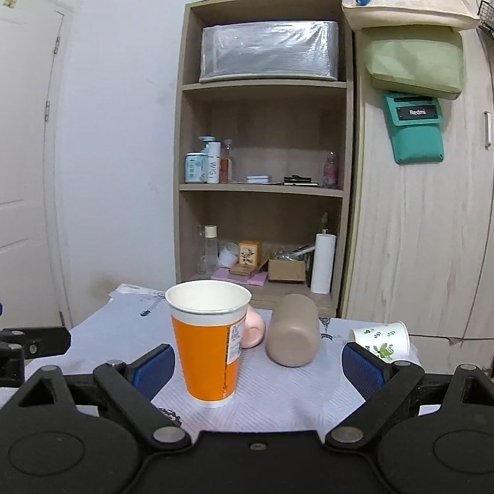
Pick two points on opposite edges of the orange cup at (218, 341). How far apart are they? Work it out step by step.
Real size ≈ 14.0 cm
Endpoints: (204, 280), (231, 397)
Apparent size = √((231 - 204)² + (397 - 280)²) = 120 px
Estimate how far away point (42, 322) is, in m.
1.218
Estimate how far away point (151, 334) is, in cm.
46.9
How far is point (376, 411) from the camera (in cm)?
6.4
